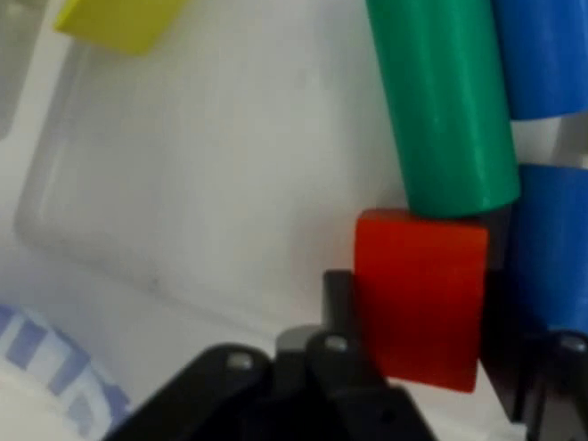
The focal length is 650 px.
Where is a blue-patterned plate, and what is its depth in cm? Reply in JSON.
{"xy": [50, 365], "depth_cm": 16.4}
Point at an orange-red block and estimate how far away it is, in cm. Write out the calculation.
Pixel: (419, 303)
Edges: (410, 380), (423, 218)
Apparent span = sqrt((423 - 410)^2 + (380 - 218)^2) = 163 px
True span: about 4.2 cm
Depth = focal length * true span / apparent span = 650 * 4.2 / 163 = 16.7 cm
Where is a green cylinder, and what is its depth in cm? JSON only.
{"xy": [446, 87], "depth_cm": 15.9}
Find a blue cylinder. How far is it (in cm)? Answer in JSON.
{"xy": [571, 248], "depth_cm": 16.6}
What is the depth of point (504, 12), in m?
0.159
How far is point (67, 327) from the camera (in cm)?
20.0
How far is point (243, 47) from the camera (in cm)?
18.2
